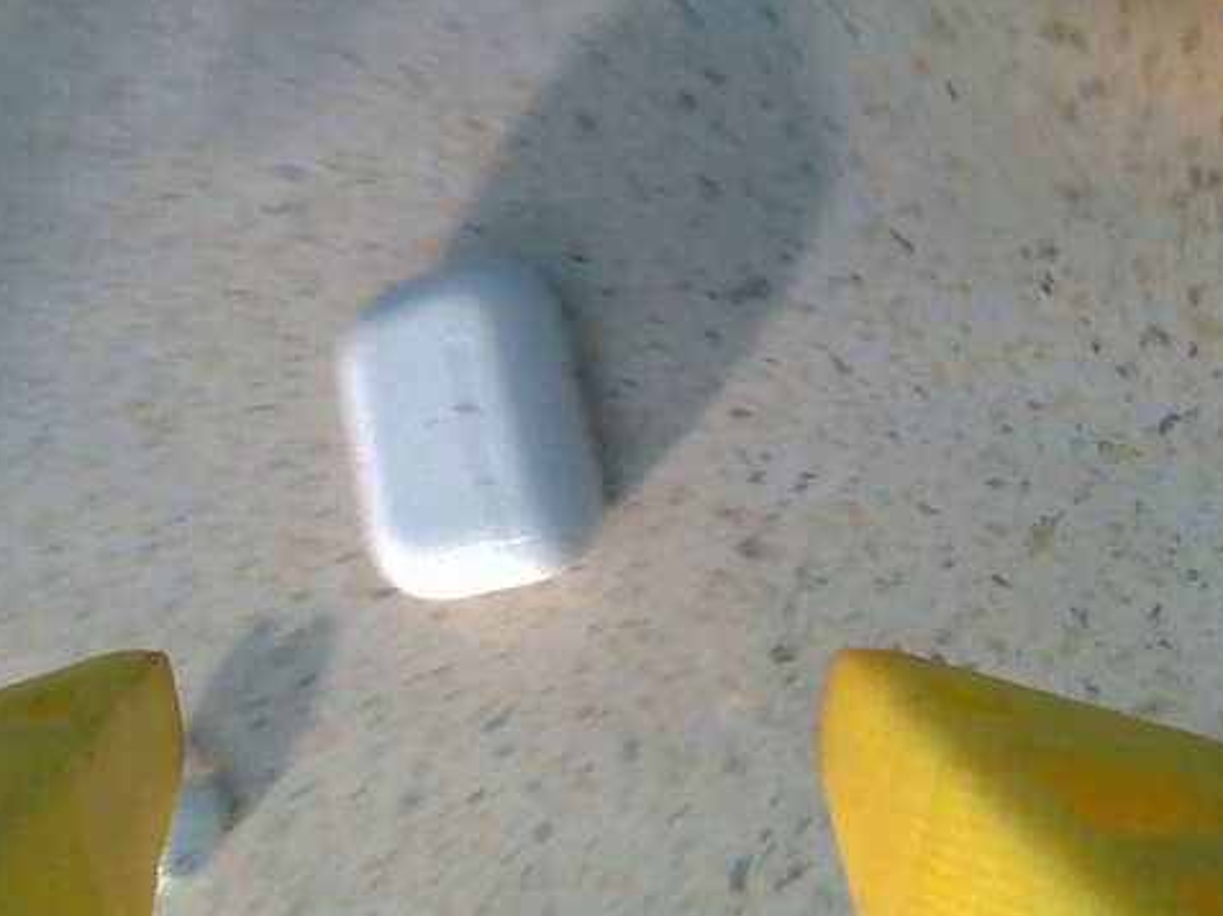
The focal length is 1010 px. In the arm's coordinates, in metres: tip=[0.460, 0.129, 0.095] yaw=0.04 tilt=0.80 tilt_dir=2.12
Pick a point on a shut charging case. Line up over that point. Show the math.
Shut charging case: at (467, 432)
Spot straight below the gripper: (728, 634)
Gap right in the image ~ -0.038 m
Gap up in the image ~ 0.034 m
Image right, in the arm's axes = (cos(yaw), sin(yaw)) = (cos(0.04), sin(0.04)) = (0.999, 0.040)
Image up, in the arm's axes = (-sin(yaw), cos(yaw)) = (-0.040, 0.999)
Move = gap right * image right + gap up * image up = -0.038 * (0.999, 0.040) + 0.034 * (-0.040, 0.999) = (-0.039, 0.032) m
New position = tip + move = (0.460, 0.129) + (-0.039, 0.032) = (0.421, 0.161) m
Distance to move = sqrt((-0.039)**2 + 0.032**2) = 0.050 m
Lined up to begin with (within 0.02 m)? 0.050 >= 0.02, so no
